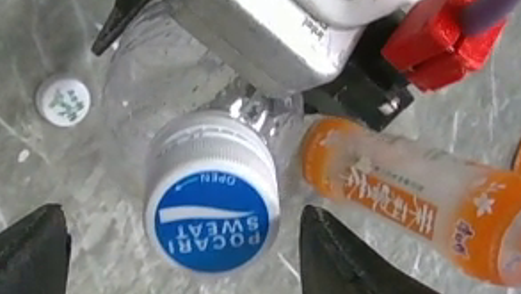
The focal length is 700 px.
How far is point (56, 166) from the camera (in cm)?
43.1
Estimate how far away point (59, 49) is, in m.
0.412
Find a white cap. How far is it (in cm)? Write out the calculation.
Location: (210, 184)
Opposite edges: (212, 113), (212, 273)
Span in the image = 273 - 113 = 160 px
Real span ≈ 3.5 cm
Depth = focal length * real span / span in the image = 700 * 3.5 / 160 = 15.3 cm
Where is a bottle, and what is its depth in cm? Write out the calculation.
Location: (489, 221)
Opposite edges: (441, 252), (484, 166)
Span in the image = sqrt((484 - 441)^2 + (252 - 166)^2) = 96 px
Real span ≈ 5.4 cm
Depth = focal length * real span / span in the image = 700 * 5.4 / 96 = 39.4 cm
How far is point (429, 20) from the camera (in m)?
0.145
